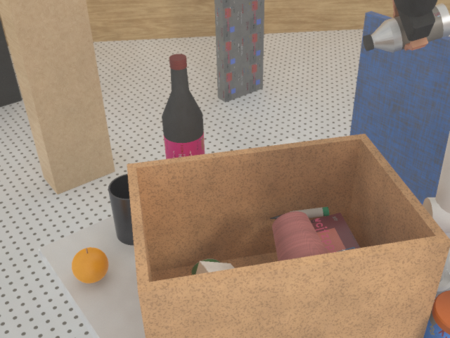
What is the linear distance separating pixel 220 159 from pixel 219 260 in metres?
0.211

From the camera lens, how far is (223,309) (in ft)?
2.110

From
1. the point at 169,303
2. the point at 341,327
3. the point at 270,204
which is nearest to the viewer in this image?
the point at 169,303

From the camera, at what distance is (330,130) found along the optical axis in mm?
2598

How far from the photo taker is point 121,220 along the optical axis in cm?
95.4

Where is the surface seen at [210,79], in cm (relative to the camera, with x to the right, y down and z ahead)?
(-8.3, -51.5, 309.5)

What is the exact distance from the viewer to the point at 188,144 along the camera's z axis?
0.989 meters

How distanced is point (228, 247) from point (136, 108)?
6.601ft

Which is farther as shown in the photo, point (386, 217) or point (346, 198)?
point (346, 198)

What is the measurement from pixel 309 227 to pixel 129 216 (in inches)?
13.72

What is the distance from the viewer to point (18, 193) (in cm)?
224.2

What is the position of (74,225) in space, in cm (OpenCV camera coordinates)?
(-57.8, 21.7, 206.5)

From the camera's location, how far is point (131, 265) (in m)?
0.943

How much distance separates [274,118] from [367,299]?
6.767 feet

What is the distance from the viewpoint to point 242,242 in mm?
928

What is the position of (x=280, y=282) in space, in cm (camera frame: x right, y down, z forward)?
(6.5, 13.4, 63.6)

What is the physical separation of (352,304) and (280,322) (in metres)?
0.095

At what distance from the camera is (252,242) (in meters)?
0.933

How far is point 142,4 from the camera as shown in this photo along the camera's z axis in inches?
137.29

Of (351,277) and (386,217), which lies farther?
(386,217)

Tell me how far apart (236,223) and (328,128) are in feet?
5.917

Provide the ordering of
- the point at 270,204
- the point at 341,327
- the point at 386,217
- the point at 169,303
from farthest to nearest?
1. the point at 270,204
2. the point at 386,217
3. the point at 341,327
4. the point at 169,303
